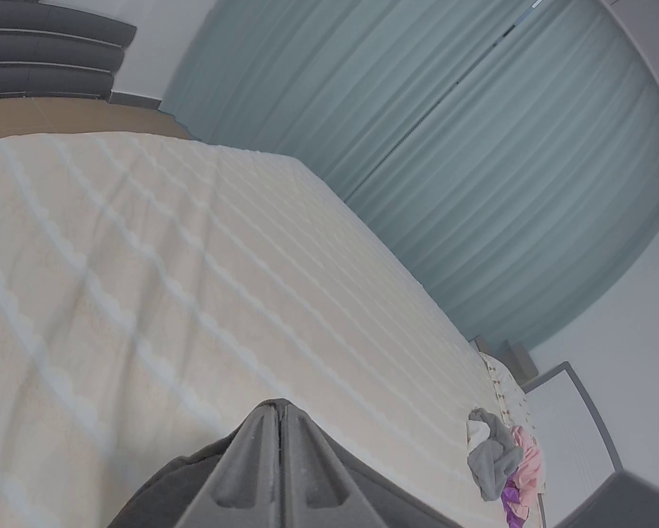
1. distance from camera to the surface at (x=214, y=273)? Report lengths in centimetres.
roughly 29 centimeters
2. depth of the surface at (x=340, y=220)
Report lengths in centimetres.
roughly 92 centimeters
3. How far from the camera would you say the surface at (x=426, y=295) is? Report lengths in centimetres.
roughly 118 centimeters
4. Give me the range from the camera to the surface at (x=189, y=212). Report lengths in centimetres.
roughly 33 centimeters
5. I'd like the distance from the camera to the surface at (x=442, y=488). Report lengths in centimetres.
roughly 33 centimeters
6. Could you tell me how far apart the surface at (x=426, y=295) and the surface at (x=340, y=220) really are? Report lengths in centimetres.
roughly 58 centimeters
7. What depth does the camera see the surface at (x=439, y=422) at? Report lengths in centimetres.
roughly 47 centimeters
8. Give me the range from the camera to the surface at (x=285, y=361). Report lengths in centimetres.
roughly 28 centimeters
